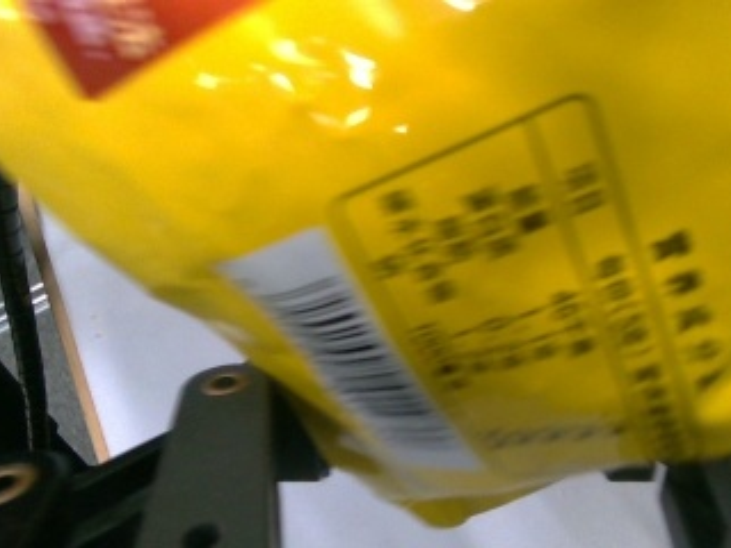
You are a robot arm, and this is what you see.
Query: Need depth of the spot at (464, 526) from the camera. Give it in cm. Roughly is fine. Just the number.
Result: 15
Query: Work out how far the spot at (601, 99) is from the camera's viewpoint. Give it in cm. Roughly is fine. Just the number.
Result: 4
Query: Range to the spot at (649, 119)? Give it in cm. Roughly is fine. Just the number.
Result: 4
